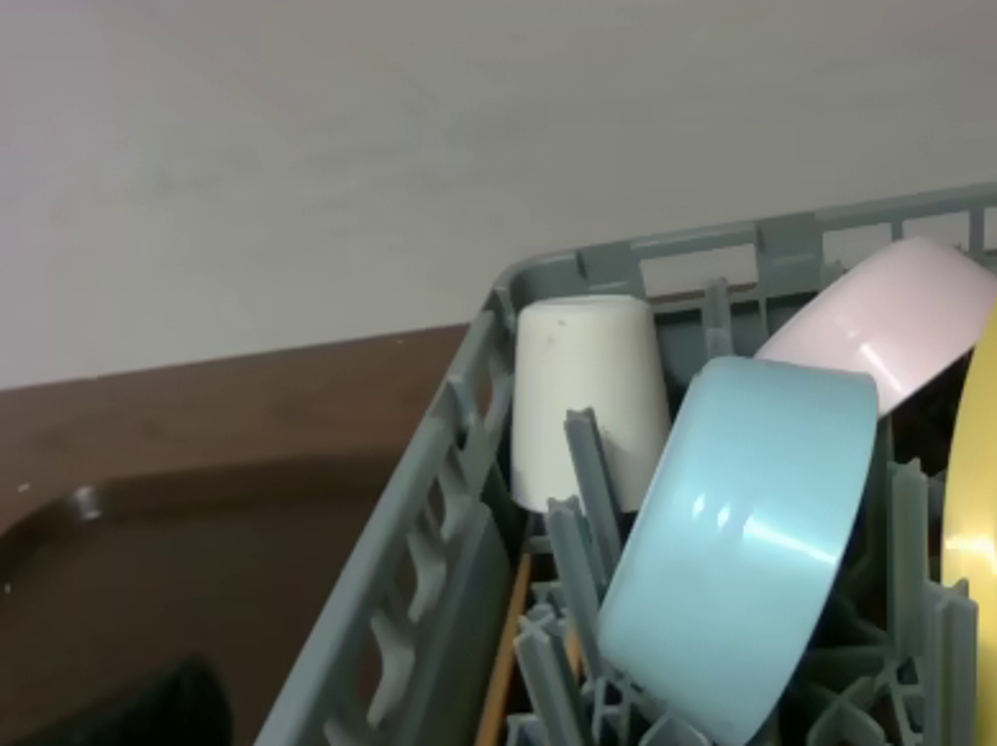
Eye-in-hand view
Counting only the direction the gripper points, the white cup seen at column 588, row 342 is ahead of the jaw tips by 24.0 cm.
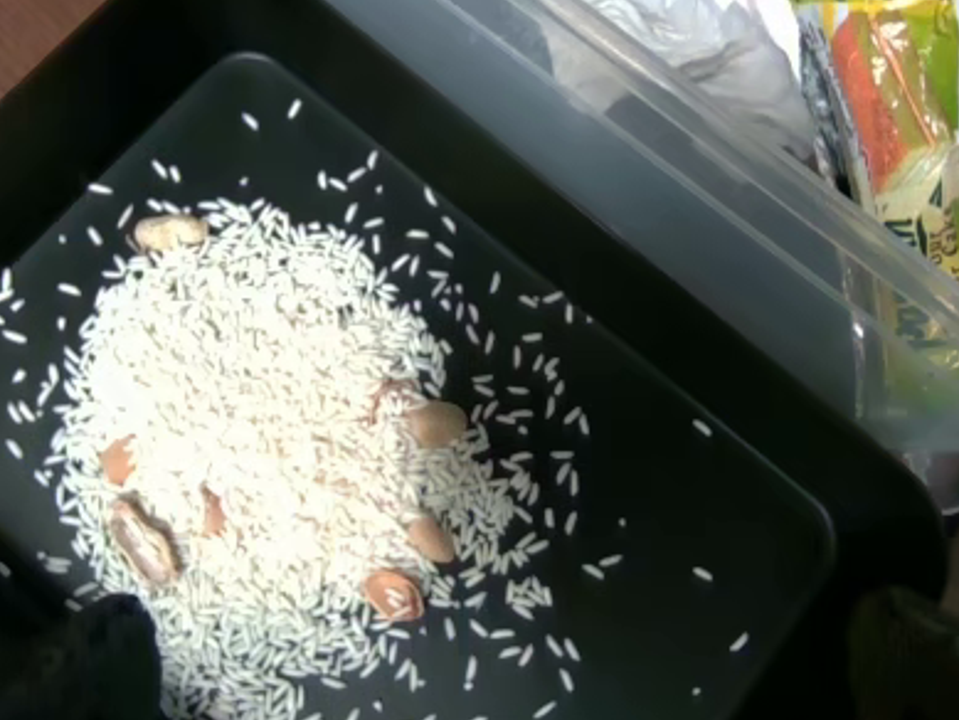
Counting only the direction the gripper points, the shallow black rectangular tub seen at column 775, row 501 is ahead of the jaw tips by 12.9 cm.
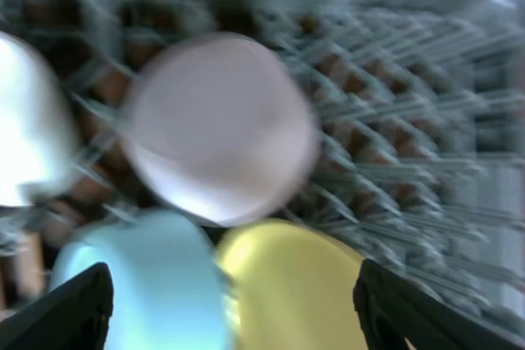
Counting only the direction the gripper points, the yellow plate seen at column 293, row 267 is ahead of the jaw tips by 8.5 cm.
